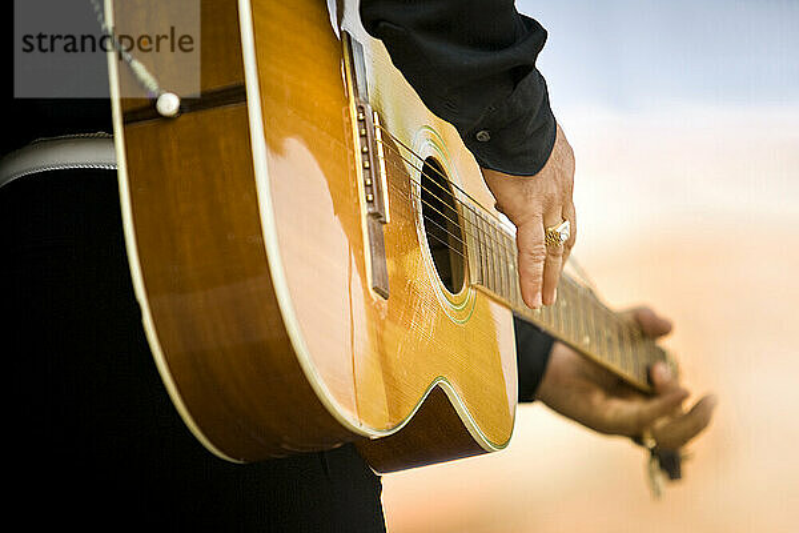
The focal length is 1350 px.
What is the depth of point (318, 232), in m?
0.756
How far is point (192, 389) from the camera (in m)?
0.742
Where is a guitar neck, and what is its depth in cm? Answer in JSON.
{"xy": [567, 308], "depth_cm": 120.5}
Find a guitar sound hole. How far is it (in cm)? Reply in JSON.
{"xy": [442, 227], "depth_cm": 94.8}
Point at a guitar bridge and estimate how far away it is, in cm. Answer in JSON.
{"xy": [370, 165], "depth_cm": 80.9}
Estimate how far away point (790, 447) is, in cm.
161.6
